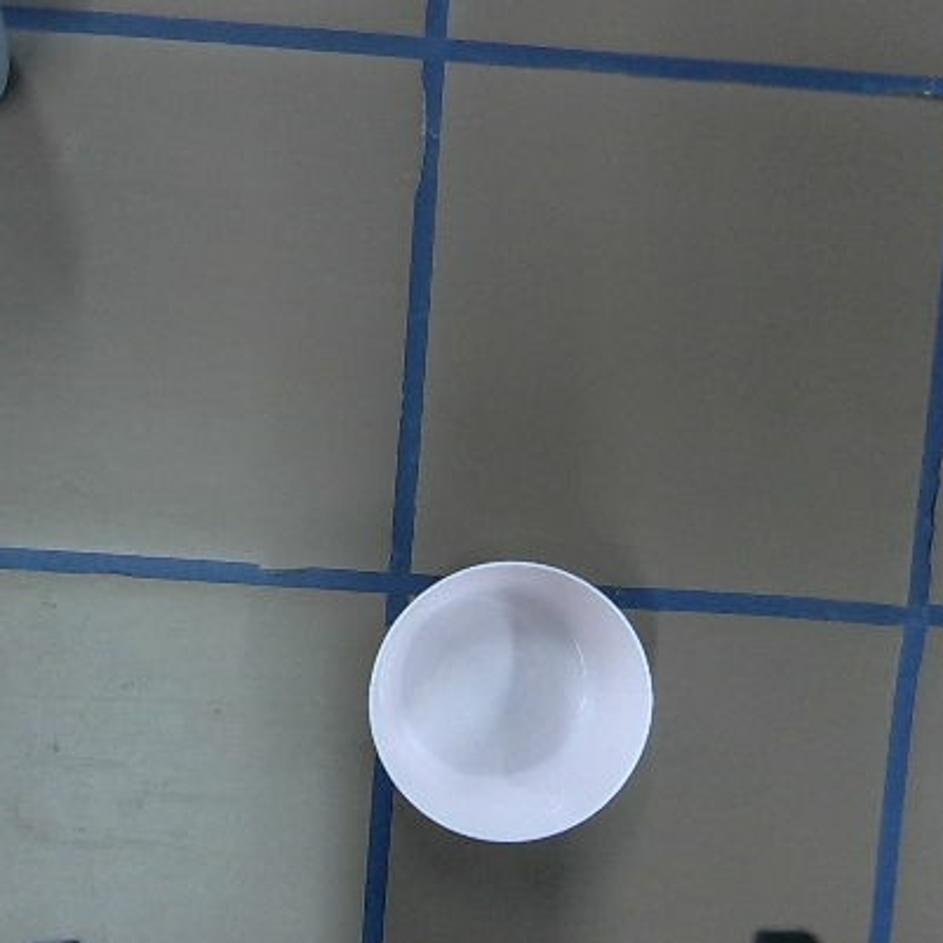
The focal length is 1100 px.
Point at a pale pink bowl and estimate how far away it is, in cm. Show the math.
Pixel: (509, 697)
Endpoints: (370, 703), (654, 703)
Size in pixels = 654 - 370 = 284 px
Actual size ~ 11.9 cm
Distance = focal length * actual size / size in pixels = 1100 * 11.9 / 284 = 46.1 cm
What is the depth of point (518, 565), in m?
0.455
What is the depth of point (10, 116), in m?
0.480
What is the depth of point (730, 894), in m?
0.513
